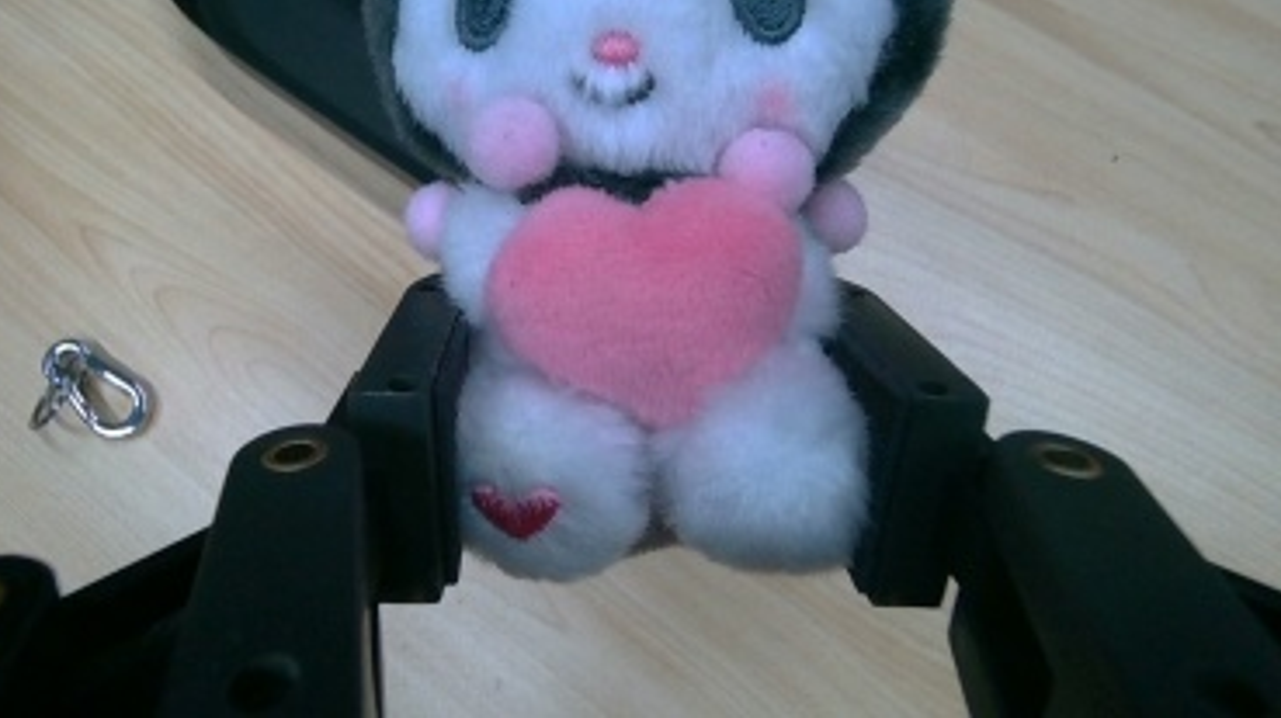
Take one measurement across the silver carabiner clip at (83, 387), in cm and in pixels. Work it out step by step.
Real size ≈ 4.2 cm
Edge pixels: (47, 383), (150, 397)
Size in the image = sqrt((150 - 47)^2 + (397 - 383)^2) = 104 px
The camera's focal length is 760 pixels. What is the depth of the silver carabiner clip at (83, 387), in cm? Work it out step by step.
Depth = focal length * real size / size in the image = 760 * 4.2 / 104 = 30.7 cm
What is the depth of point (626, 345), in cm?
6.9
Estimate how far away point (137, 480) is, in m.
0.283
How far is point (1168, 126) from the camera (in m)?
0.277
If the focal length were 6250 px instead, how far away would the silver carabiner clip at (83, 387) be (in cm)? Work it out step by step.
Depth = focal length * real size / size in the image = 6250 * 4.2 / 104 = 252.4 cm
